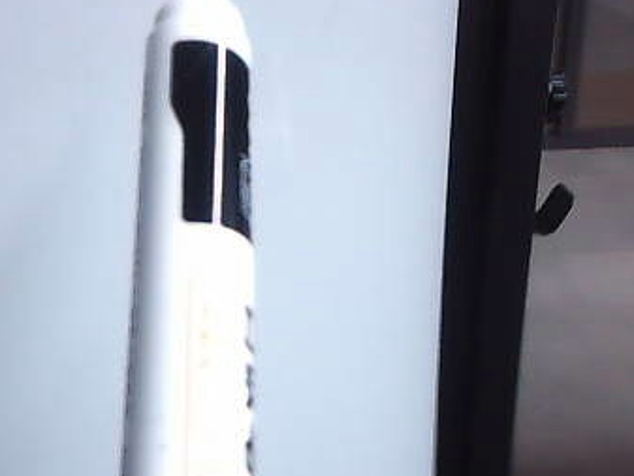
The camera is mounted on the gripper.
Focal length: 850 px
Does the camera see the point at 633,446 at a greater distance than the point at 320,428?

yep

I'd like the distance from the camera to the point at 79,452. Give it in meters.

0.438

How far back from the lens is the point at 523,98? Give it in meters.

0.375

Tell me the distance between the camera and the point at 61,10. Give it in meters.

0.359

